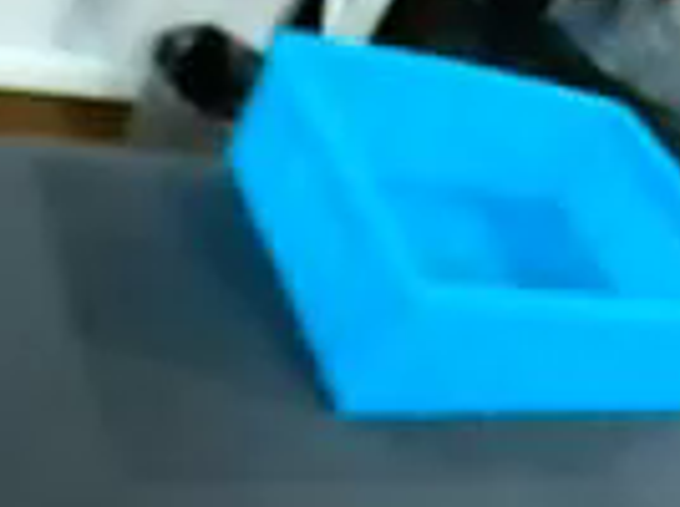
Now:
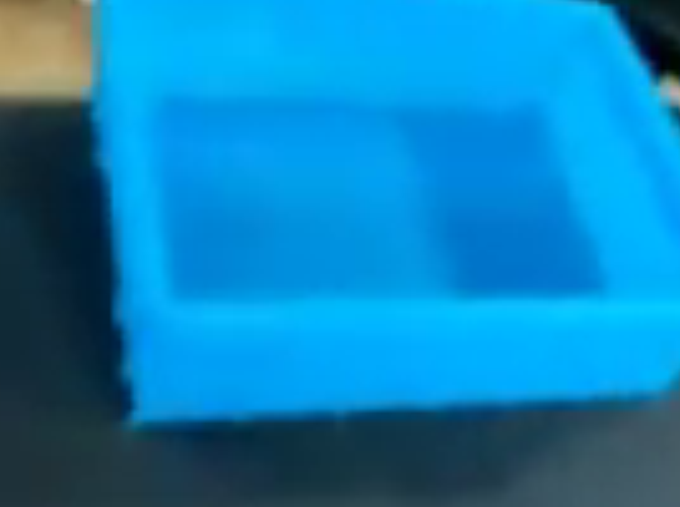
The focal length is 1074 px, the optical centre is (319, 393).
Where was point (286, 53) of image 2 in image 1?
[387, 129]
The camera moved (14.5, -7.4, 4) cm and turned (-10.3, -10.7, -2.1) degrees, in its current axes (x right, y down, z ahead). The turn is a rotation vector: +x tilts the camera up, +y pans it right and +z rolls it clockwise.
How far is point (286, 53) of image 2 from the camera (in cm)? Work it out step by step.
Same point in image 1: (387, 129)
Lens distortion: too large to triangulate
Depth by eye ≈ 42.6 cm
